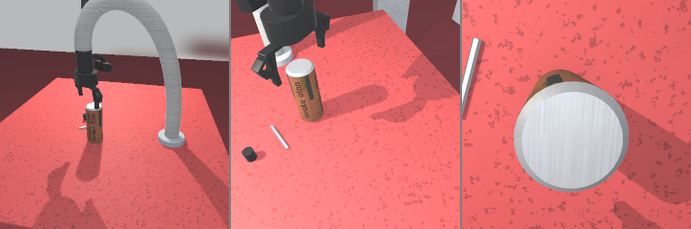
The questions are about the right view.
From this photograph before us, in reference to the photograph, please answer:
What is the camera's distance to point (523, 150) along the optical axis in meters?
0.108

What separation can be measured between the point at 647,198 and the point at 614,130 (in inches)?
7.62

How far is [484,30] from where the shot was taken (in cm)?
21.9

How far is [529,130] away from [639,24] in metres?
0.174

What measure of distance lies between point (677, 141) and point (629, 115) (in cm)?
5.9

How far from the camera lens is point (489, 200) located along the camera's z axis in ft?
0.838

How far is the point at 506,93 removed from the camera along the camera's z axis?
23.4 cm

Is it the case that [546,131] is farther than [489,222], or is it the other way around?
[489,222]

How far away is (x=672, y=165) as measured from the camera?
26.9 cm

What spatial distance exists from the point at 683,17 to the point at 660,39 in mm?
28

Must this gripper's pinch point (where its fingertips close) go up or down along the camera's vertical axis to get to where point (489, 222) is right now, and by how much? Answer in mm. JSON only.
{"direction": "down", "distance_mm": 86}

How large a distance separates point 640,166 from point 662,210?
6.1 cm

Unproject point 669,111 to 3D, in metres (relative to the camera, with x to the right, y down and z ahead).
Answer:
(0.094, -0.003, 0.255)

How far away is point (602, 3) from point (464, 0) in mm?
122

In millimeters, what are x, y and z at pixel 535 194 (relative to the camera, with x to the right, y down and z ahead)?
(-44, 84, 259)

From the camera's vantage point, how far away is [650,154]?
0.263m

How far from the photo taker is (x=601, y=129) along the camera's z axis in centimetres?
11.0

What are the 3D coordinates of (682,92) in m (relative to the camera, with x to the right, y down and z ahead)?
(0.105, -0.022, 0.252)

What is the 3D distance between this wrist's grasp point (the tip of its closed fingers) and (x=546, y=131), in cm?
2.5

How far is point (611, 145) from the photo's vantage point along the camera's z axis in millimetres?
112

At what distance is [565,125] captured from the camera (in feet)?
0.353
